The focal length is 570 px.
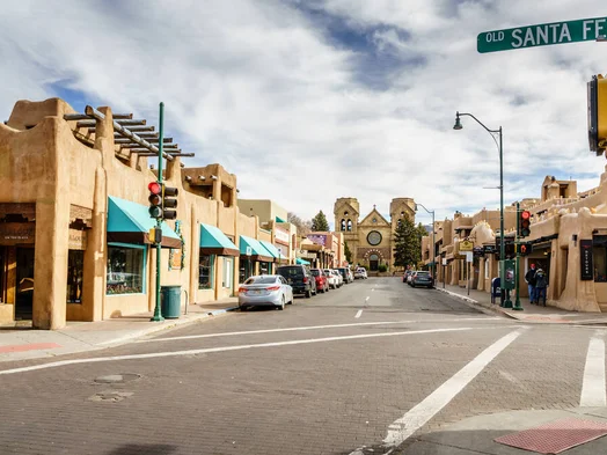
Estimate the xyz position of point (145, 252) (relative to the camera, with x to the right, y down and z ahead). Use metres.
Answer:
(-5.49, 0.89, 20.01)

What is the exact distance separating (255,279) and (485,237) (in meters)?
22.9

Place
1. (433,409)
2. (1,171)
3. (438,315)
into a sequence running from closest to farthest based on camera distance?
1. (433,409)
2. (1,171)
3. (438,315)

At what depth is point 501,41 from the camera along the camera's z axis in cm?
522

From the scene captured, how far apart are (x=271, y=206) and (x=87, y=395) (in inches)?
1939

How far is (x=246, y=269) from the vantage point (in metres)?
35.5

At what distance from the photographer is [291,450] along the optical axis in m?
5.50

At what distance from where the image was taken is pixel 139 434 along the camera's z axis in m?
5.99

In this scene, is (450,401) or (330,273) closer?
(450,401)

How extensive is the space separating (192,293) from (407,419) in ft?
62.2

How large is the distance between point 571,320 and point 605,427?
47.4 ft

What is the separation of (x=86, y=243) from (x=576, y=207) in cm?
2604

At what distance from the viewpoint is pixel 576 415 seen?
6645 mm

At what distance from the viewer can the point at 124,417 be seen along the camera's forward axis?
6651 mm

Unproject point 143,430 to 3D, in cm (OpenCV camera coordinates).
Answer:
(-171, 217, 615)

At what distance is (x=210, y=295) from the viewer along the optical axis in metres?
27.0

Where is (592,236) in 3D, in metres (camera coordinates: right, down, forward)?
(11.50, 0.37, 22.38)

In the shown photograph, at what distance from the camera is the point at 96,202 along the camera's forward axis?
16.7 metres

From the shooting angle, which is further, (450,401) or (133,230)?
(133,230)

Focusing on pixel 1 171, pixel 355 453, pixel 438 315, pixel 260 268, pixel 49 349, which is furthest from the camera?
pixel 260 268

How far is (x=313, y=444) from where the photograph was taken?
570 centimetres

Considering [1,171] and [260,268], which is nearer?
[1,171]

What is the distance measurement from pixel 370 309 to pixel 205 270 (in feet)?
27.1
